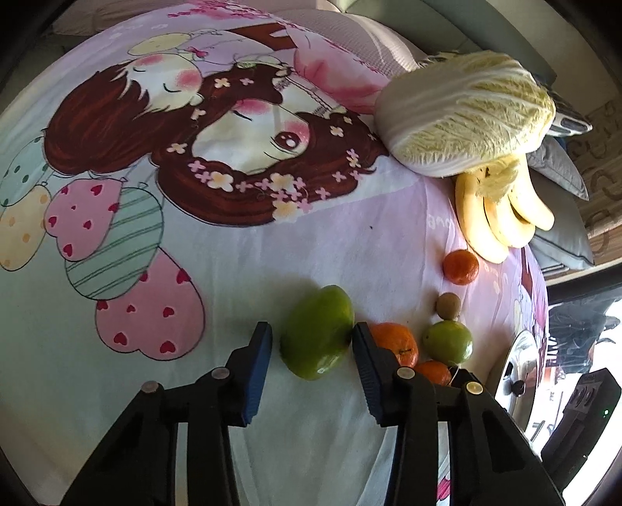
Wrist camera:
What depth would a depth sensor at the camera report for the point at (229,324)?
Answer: 0.122 m
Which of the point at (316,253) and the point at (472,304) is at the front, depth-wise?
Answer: the point at (316,253)
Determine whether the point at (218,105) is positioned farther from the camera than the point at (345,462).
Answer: yes
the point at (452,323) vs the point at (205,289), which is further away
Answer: the point at (452,323)
